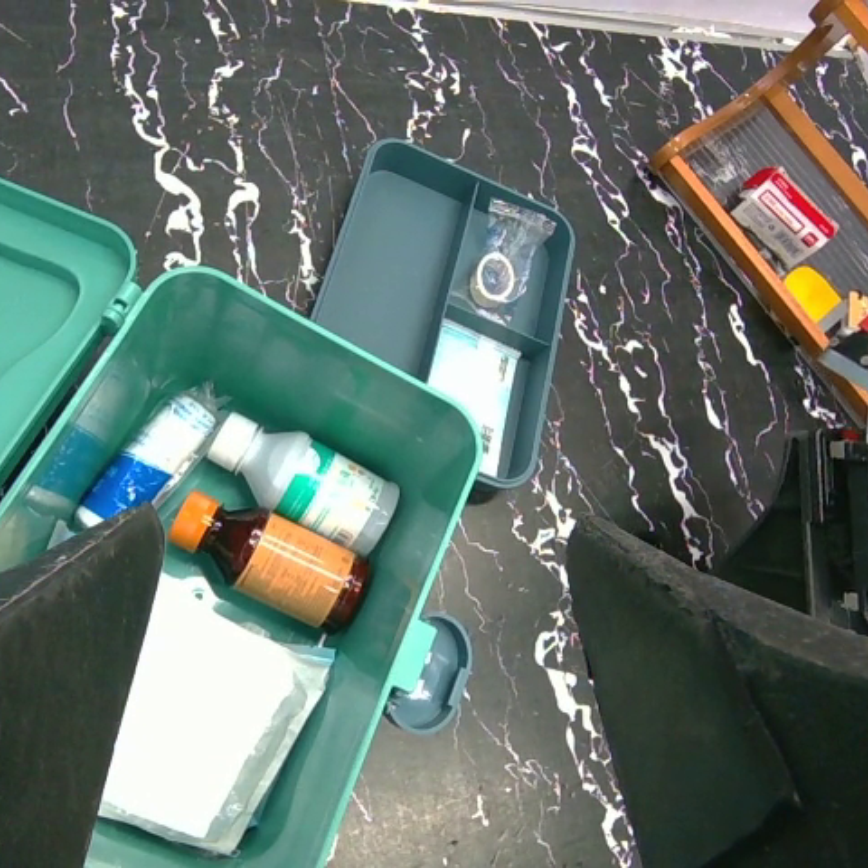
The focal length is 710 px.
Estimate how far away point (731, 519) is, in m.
0.492
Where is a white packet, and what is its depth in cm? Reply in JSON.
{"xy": [203, 715], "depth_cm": 28.9}
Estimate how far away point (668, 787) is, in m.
0.098
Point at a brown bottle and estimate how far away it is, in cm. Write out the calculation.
Position in the image: (277, 563)
Endpoints: (179, 512), (359, 605)
Size in the image = sqrt((359 - 179)**2 + (605 - 512)**2) = 203 px
True size ~ 10.1 cm
Depth = focal length * true size / size in the image = 710 * 10.1 / 203 = 35.3 cm
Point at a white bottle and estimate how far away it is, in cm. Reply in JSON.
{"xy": [311, 481], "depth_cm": 36.2}
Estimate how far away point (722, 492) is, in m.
0.498
